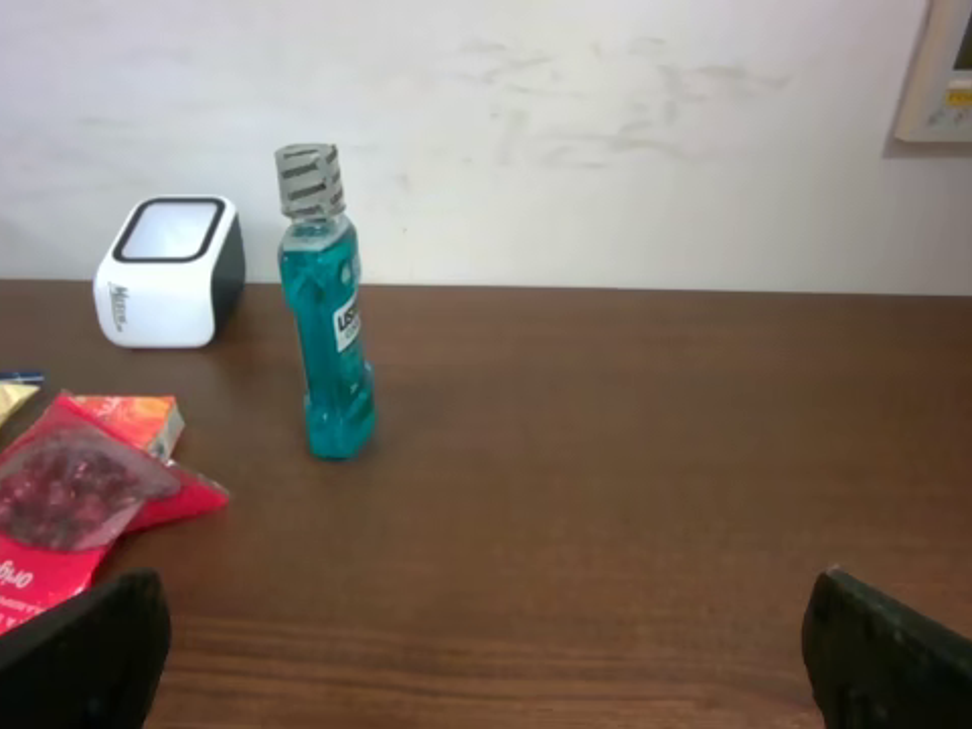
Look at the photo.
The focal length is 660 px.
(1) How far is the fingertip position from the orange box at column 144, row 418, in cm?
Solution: The gap is 34.9 cm.
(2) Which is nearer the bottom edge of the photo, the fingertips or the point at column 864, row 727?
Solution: The point at column 864, row 727 is nearer the bottom of the photo than the fingertips.
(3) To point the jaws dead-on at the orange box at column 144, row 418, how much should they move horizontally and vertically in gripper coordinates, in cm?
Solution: You'd move 19.9 cm to the left and 11.8 cm down.
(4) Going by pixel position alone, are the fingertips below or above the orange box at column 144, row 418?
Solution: In the photo, the fingertips are below the orange box at column 144, row 418.
